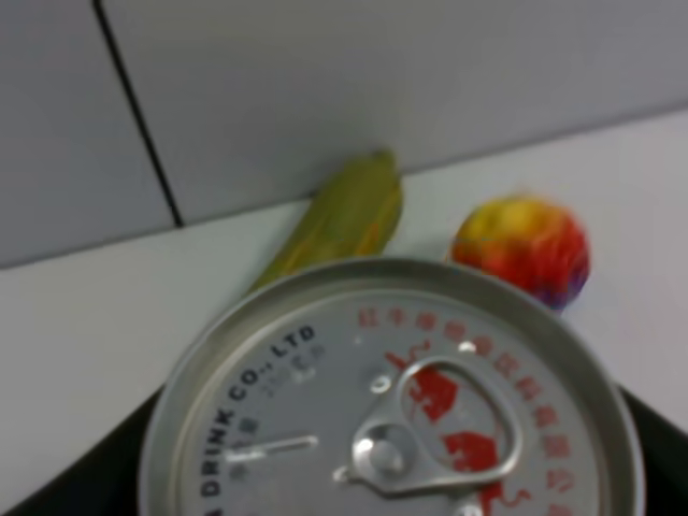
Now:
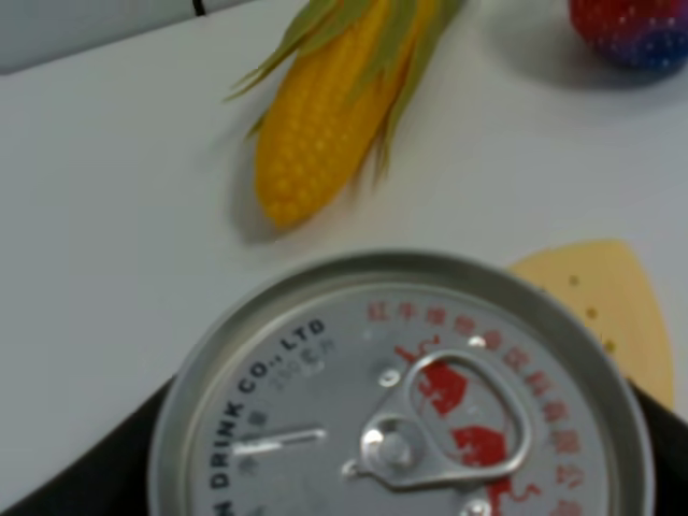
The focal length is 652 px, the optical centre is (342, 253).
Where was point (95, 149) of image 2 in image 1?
[61, 365]
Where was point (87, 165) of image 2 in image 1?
[54, 380]
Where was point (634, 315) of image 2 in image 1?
out of view
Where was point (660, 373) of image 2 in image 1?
out of view
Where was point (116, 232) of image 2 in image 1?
[74, 452]
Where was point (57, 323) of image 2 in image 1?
out of view
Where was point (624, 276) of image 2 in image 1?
out of view
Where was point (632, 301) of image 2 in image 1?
out of view
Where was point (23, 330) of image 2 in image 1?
out of view
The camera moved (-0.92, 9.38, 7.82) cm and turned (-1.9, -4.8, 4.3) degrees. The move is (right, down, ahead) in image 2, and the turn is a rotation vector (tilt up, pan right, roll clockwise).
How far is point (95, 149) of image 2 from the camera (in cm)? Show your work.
Same point in image 1: (61, 365)
Lens distortion: small
With the camera's turn undone = (61, 365) rotated by (1.9, 4.8, -4.3) degrees = (133, 358)
Parallax in y = 358 − 149 = 209 px
Pixels from centre = 358 − 253 = 105 px
Depth = (focal length × move down − pixels from centre × move ahead) / parallax = (652 × 9.38 − 105 × 7.82) / 209 = (6115.76 − 821.1) / 209 = 5294.66 / 209 = 25.3 cm
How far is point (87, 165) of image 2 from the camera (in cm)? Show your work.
Same point in image 1: (54, 380)
Lens distortion: small
With the camera's turn undone = (54, 380) rotated by (1.9, 4.8, -4.3) degrees = (128, 372)
Parallax in y = 372 − 165 = 207 px
Pixels from centre = 372 − 253 = 119 px
Depth = (focal length × move down − pixels from centre × move ahead) / parallax = (652 × 9.38 − 119 × 7.82) / 207 = (6115.76 − 930.58) / 207 = 5185.18 / 207 = 25.0 cm
